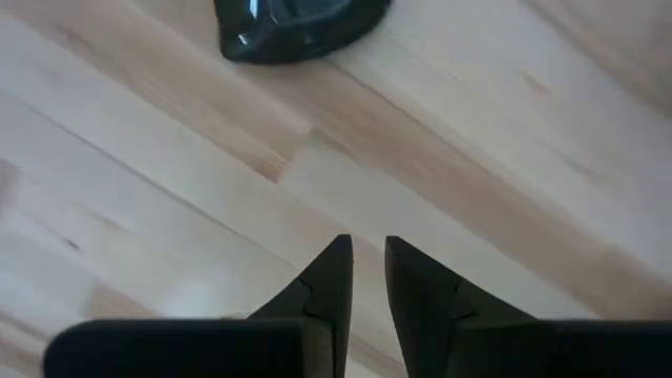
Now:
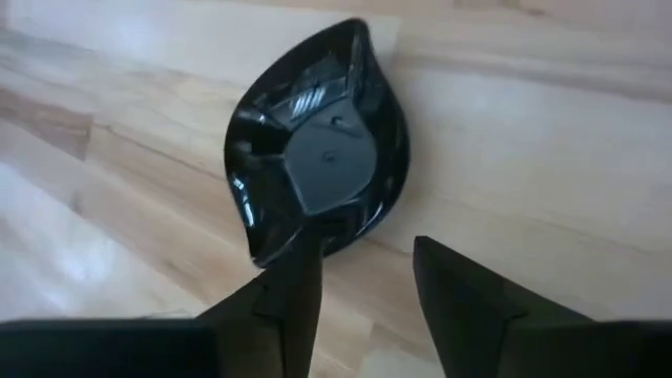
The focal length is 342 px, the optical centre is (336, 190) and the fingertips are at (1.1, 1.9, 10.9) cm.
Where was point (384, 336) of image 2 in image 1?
[318, 137]
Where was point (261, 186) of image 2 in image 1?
out of view
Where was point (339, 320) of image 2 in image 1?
[280, 117]
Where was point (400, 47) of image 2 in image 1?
out of view
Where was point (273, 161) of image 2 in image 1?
out of view
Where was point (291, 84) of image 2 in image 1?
out of view
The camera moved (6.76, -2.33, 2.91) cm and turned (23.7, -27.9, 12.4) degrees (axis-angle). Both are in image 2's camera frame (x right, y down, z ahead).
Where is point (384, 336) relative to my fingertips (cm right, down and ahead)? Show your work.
Same point in image 1: (318, 137)
Lens distortion: small
With the camera's turn undone = (318, 137) rotated by (-23.7, 27.9, -12.4) degrees = (502, 270)
Disparity in x = 502 − 384 = 118 px
Pixels from centre = 502 − 336 = 166 px
Depth = (focal length × move right − pixels from centre × move ahead) / disparity = (342 × 6.76 − 166 × 2.91) / 118 = (2311.92 − 483.06) / 118 = 1828.86 / 118 = 15.5 cm
Right of the camera = (x − centre x) × depth / focal length = (384 − 336) × 15.5 / 342 = 2.2 cm
Down from the camera = (y − centre y) × depth / focal length = (336 − 190) × 15.5 / 342 = 6.6 cm
From the fingertips = (right, down, depth) − fingertips = (2.2, 6.6, 15.5) − (1.1, 1.9, 10.9) = (1.1, 4.7, 4.6) cm
Is that point where the fingertips would close? no
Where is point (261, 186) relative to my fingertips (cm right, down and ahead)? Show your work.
Same point in image 1: out of view, so can't triangulate
Estimated depth ≈ 15.9 cm
Right of the camera = (x − centre x) × depth / focal length = (261 − 336) × 15.9 / 342 = -3.5 cm
Down from the camera = (y − centre y) × depth / focal length = (186 − 190) × 15.9 / 342 = -0.2 cm
From the fingertips = (right, down, depth) − fingertips = (-3.5, -0.2, 15.9) − (1.1, 1.9, 10.9) = (-4.6, -2.1, 5.0) cm
Is that point where the fingertips would close? no
